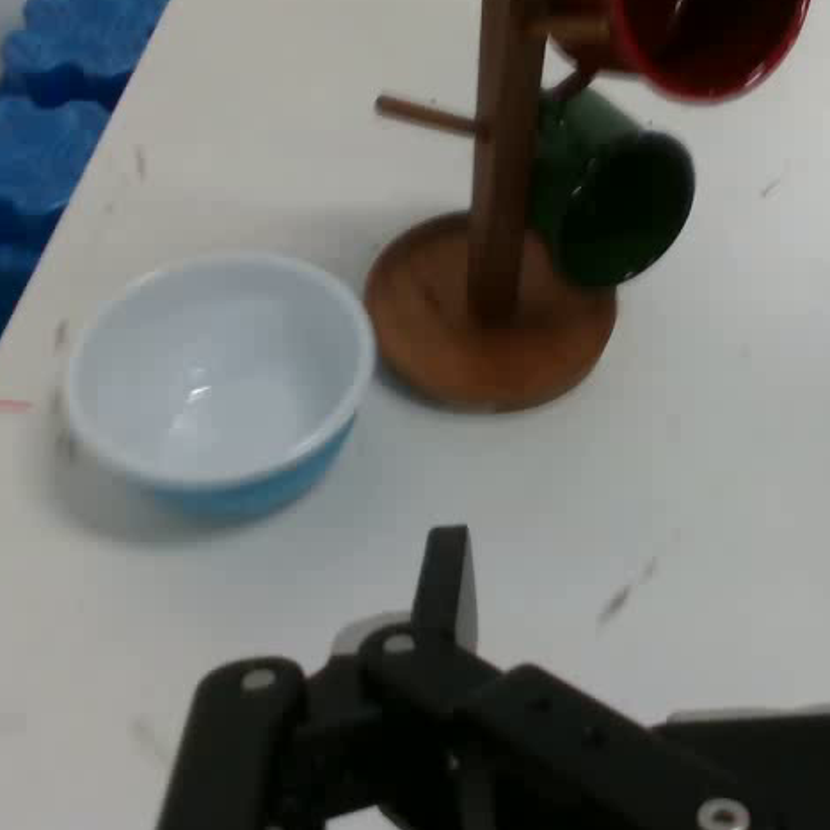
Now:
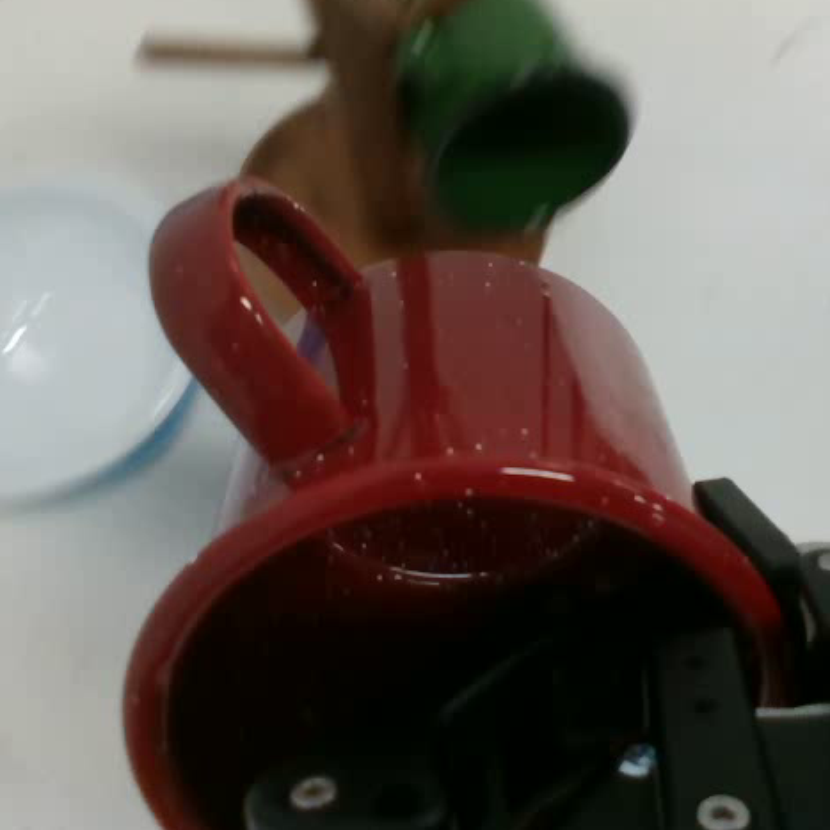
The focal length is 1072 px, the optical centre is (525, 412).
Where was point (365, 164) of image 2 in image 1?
[496, 235]
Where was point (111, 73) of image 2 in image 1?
[243, 227]
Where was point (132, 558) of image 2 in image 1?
[299, 568]
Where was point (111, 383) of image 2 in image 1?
[273, 431]
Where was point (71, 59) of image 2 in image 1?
[209, 218]
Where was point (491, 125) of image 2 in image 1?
[600, 192]
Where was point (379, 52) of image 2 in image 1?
[530, 130]
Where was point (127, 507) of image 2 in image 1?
[290, 529]
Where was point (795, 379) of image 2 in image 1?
[823, 411]
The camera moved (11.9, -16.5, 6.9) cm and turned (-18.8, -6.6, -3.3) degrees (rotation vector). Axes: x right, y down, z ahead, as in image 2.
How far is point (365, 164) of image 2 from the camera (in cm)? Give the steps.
In image 1: (496, 235)
Lens distortion: small
With the camera's turn undone = (496, 235) rotated by (18.8, 6.6, 3.3) degrees = (647, -162)
Shift in y = -162 − 164 = -326 px
Pixels from centre = -162 − 412 = -574 px
Depth = (focal length × move down − pixels from centre × move ahead) / shift = (1072 × (-16.5) − (-574) × 6.9) / (-326) = (-17688 − (-3960.6)) / (-326) = -13727.4 / (-326) = 42.1 cm
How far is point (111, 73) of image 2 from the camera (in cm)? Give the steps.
In image 1: (243, 227)
Lens distortion: small
With the camera's turn undone = (243, 227) rotated by (18.8, 6.6, 3.3) degrees = (369, -177)
Shift in x = 369 − 111 = 258 px
Pixels from centre = 369 − 525 = -156 px
Depth = (focal length × move right − pixels from centre × move ahead) / shift = (1072 × 11.9 − (-156) × 6.9) / 258 = (12756.8 − (-1076.4)) / 258 = 13833.2 / 258 = 53.6 cm
